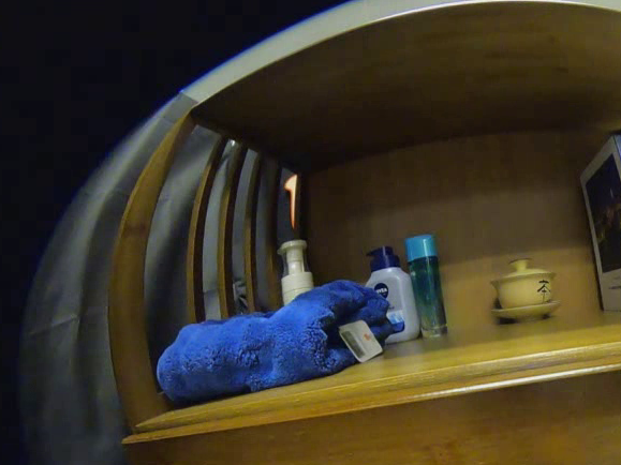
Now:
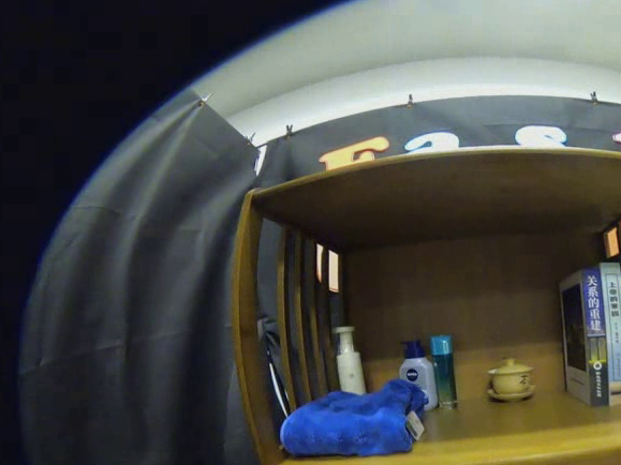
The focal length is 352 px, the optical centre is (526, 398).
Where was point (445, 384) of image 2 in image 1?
[429, 303]
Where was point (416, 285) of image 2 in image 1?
[392, 192]
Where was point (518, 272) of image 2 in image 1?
[524, 168]
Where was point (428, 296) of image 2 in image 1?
[407, 203]
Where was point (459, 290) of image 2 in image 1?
[447, 193]
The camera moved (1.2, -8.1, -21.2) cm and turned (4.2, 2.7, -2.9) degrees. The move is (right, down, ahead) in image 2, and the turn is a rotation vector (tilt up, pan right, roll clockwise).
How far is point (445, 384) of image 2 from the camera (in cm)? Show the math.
Same point in image 1: (429, 303)
Lens distortion: too large to triangulate
Depth by eye ≈ 62.3 cm
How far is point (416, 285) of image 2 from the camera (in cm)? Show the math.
Same point in image 1: (392, 192)
Lens distortion: too large to triangulate
Depth by eye ≈ 65.0 cm
